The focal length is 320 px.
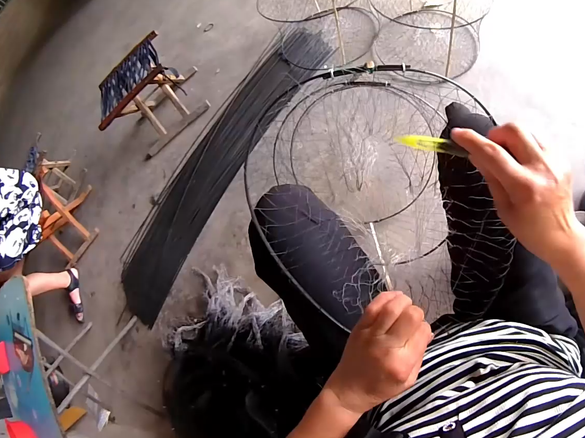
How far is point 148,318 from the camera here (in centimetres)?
99.9

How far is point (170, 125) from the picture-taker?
3.580 ft

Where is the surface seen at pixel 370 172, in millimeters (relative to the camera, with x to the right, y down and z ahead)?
(198, -121, 793)

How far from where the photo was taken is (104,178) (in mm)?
1233

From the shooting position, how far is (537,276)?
30.9 cm

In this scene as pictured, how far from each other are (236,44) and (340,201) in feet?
2.62

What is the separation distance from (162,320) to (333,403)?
0.83 m

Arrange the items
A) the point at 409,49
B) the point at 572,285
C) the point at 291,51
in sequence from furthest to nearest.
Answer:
the point at 291,51 → the point at 409,49 → the point at 572,285

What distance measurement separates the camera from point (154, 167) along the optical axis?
43.82 inches

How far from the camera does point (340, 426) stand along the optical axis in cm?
28.6

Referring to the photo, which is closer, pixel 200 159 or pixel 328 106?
pixel 328 106

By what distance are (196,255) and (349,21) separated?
92.7cm

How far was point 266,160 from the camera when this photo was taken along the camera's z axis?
92.8cm

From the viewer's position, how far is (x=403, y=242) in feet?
2.31

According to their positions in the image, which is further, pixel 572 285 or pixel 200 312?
pixel 200 312

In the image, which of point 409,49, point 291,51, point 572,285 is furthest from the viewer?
point 291,51

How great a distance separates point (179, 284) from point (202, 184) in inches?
12.70

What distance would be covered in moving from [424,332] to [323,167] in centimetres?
61.8

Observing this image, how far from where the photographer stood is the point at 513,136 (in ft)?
0.65

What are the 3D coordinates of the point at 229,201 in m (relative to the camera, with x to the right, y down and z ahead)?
(-0.195, -0.053, 0.967)

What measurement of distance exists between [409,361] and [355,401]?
74mm

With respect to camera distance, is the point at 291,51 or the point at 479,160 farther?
the point at 291,51

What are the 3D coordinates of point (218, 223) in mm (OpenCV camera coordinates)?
(-228, 13, 961)
